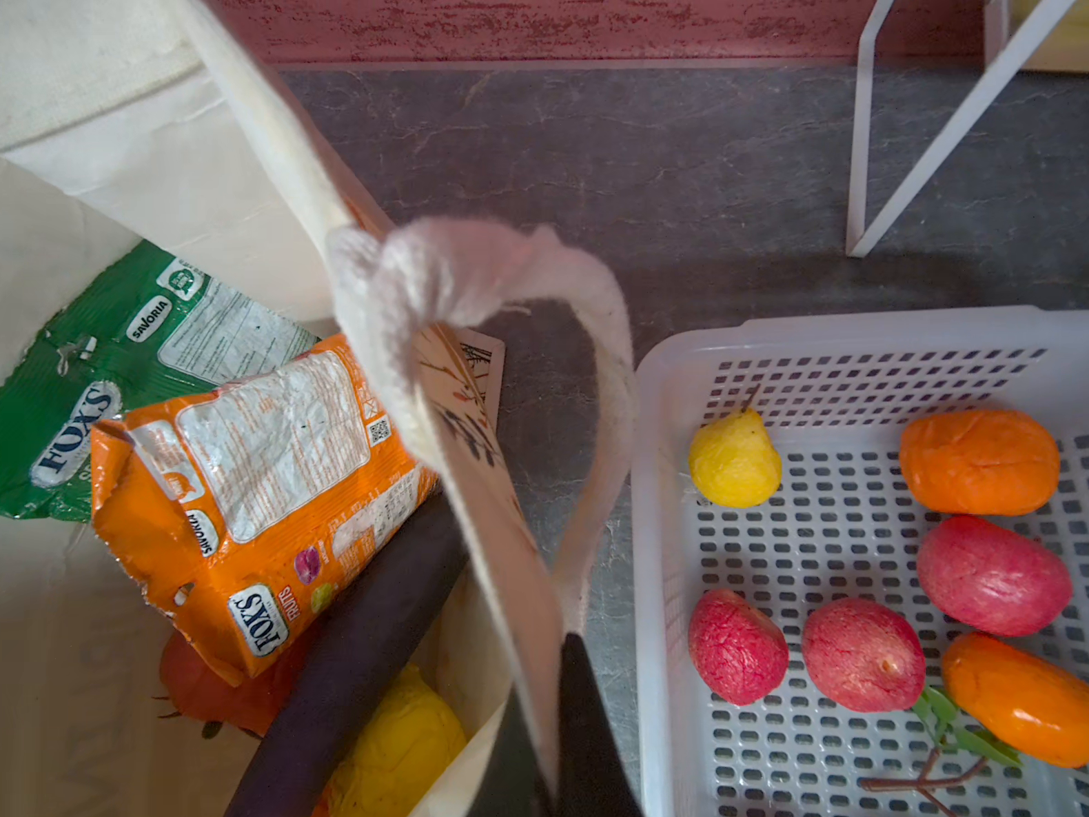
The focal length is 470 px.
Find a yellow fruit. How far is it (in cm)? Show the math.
Position in the image: (735, 460)
Opposite edges: (694, 483), (772, 445)
Size in the image = sqrt((772 - 694)^2 + (483 - 445)^2) = 87 px
True size ≈ 4.9 cm
Depth = focal length * true size / size in the image = 470 * 4.9 / 87 = 26.5 cm
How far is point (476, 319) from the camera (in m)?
0.076
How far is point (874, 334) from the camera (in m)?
0.240
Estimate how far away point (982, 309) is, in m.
0.235
